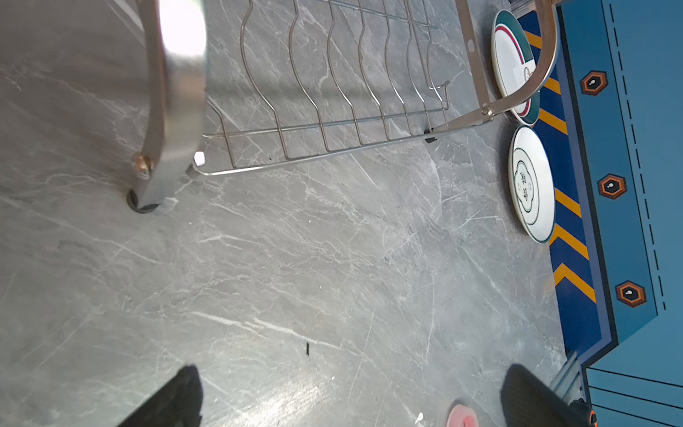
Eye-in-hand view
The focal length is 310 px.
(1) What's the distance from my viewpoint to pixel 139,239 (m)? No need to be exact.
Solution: Somewhere near 0.19 metres.
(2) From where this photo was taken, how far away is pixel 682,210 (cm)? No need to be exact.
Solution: Maybe 52 centimetres.
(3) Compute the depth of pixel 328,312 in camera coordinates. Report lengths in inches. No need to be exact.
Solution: Around 10 inches.
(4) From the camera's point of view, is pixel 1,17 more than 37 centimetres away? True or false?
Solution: false
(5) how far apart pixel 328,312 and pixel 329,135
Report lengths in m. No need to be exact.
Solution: I get 0.15 metres.
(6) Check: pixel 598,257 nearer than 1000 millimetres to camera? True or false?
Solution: true
